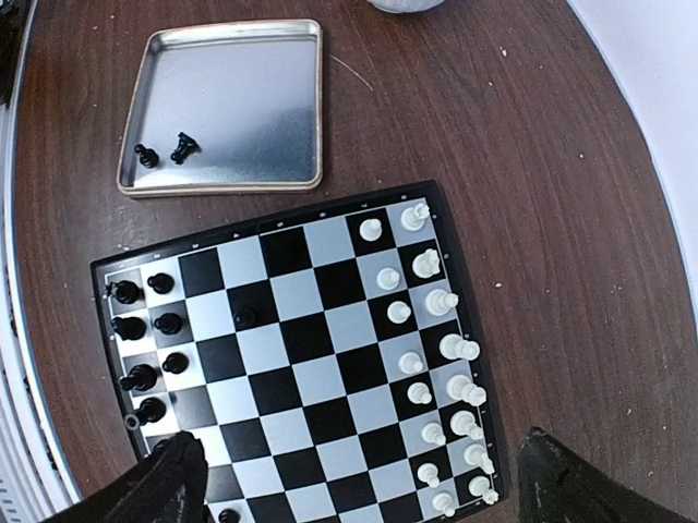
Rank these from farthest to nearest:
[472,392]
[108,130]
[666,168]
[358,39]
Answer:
1. [666,168]
2. [358,39]
3. [108,130]
4. [472,392]

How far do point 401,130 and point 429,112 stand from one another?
0.034 m

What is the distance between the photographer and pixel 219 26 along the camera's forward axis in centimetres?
28.5

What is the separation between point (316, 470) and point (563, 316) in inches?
9.84

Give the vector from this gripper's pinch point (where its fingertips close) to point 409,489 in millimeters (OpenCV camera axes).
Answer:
(41, 125, 155)

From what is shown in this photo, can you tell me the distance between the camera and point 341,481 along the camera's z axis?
0.242 metres

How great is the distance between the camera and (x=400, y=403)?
0.256 m

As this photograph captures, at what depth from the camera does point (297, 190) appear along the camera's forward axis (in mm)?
277

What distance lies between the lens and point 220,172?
0.912 ft

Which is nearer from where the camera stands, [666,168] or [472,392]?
[472,392]

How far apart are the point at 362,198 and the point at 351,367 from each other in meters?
0.124

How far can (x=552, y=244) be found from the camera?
1.016 ft

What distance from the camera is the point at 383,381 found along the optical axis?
25.7 centimetres

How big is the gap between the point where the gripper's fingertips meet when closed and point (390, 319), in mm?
172

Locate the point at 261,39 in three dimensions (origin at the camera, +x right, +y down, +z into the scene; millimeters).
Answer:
(-88, -206, 300)

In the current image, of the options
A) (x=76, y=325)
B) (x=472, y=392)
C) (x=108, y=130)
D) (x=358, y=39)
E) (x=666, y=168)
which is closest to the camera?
(x=472, y=392)

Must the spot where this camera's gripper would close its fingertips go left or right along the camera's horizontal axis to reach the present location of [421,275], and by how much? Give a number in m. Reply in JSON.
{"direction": "right", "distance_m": 0.047}

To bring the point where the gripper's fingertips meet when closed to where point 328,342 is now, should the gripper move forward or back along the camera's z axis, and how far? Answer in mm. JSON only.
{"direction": "forward", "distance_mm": 164}

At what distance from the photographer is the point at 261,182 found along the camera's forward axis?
281mm

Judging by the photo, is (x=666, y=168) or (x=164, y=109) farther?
(x=666, y=168)

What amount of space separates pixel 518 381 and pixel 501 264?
0.341ft

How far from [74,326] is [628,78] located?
2.240ft

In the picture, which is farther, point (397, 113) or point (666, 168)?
point (666, 168)

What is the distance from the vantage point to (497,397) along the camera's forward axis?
0.283 meters

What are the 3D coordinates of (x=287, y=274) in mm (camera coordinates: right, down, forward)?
(-48, 11, 259)

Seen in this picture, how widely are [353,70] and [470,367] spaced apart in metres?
0.273

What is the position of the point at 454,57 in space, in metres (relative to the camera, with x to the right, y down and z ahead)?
(0.100, -0.203, 0.326)
